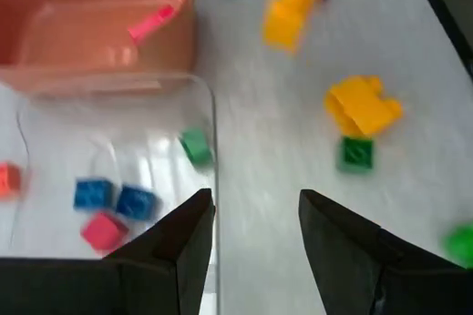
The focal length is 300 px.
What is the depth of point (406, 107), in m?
0.34
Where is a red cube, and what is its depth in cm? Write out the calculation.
Pixel: (102, 230)
Endpoints: (91, 246), (118, 219)
Size in pixels = sqrt((118 - 91)**2 + (246 - 219)**2) = 38 px
Real size ~ 3.4 cm
Distance = focal length * real size / size in pixels = 300 * 3.4 / 38 = 26.8 cm
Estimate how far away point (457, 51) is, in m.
0.35
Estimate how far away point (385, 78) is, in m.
0.35
